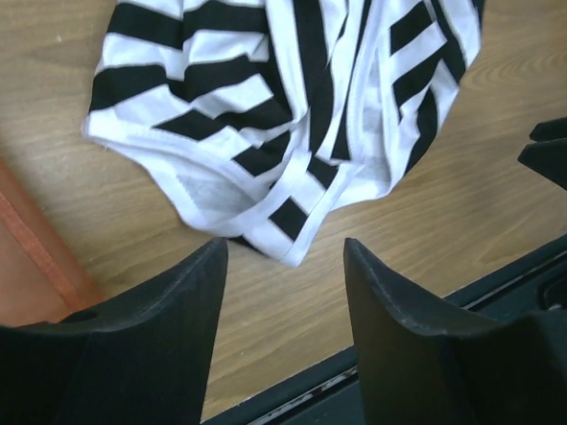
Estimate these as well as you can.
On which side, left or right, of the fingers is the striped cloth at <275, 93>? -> Left.
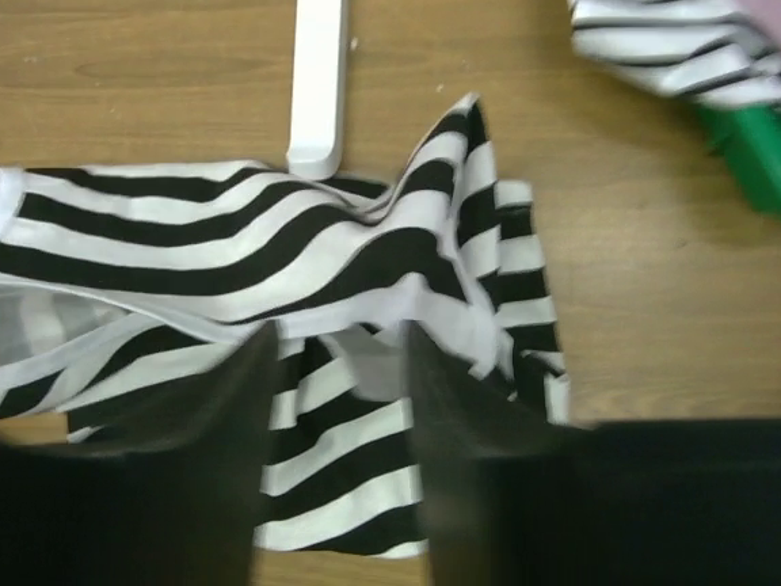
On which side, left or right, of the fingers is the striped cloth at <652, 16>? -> Right.
